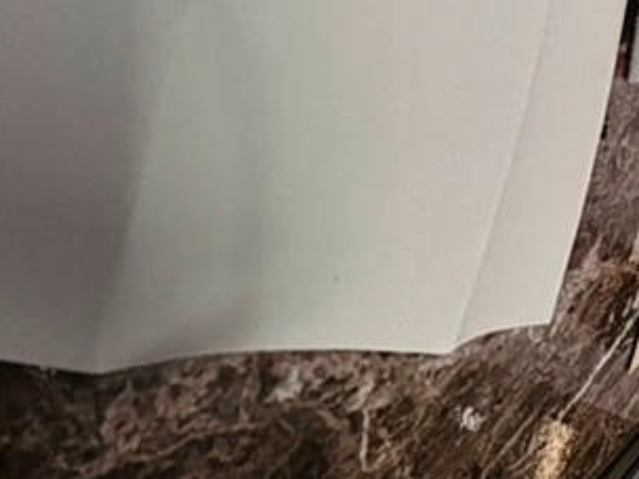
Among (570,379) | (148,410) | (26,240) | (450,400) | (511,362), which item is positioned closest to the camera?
(26,240)

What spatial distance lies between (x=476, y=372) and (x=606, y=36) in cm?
10.8

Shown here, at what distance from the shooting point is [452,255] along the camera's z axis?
0.550 feet

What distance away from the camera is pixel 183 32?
9.7 cm

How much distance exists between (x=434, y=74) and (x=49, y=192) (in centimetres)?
8.4

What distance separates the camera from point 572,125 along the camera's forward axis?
0.657 ft

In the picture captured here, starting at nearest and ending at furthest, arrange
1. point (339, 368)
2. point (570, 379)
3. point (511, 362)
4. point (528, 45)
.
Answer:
point (339, 368) → point (528, 45) → point (511, 362) → point (570, 379)

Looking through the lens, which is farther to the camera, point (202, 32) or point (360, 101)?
point (360, 101)

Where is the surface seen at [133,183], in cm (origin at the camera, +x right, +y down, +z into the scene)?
(-2.6, -0.8, 9.9)

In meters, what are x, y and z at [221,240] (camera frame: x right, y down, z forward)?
(-0.015, 0.000, 0.114)

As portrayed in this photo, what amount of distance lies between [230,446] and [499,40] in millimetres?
105

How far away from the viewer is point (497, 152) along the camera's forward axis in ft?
0.558

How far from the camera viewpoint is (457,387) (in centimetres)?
19.0

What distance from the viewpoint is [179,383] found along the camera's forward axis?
11.6cm

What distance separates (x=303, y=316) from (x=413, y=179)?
3.7cm

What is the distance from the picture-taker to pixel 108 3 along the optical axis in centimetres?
8.7

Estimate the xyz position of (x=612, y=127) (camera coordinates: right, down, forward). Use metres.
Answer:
(0.098, -0.035, 0.225)

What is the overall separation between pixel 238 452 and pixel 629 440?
1.063 feet

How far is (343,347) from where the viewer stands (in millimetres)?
146

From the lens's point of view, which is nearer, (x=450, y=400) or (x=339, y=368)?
(x=339, y=368)

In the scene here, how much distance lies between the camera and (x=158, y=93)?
97 mm

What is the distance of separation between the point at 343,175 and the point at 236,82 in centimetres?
3.2
